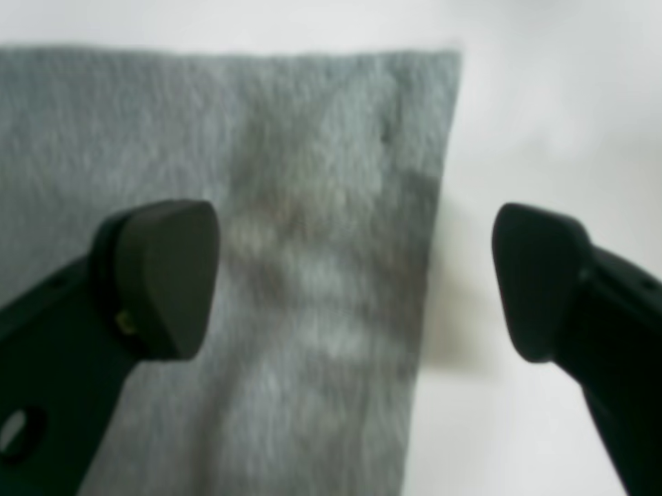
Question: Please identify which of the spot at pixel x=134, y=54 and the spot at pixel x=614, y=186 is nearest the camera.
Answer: spot at pixel x=614, y=186

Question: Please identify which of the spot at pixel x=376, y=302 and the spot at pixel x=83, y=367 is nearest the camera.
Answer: spot at pixel x=83, y=367

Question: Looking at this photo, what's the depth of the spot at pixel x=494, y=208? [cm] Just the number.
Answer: 14.0

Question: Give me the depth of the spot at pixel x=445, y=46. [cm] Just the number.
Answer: 14.1

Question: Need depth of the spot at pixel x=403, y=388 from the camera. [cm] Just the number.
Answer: 14.8

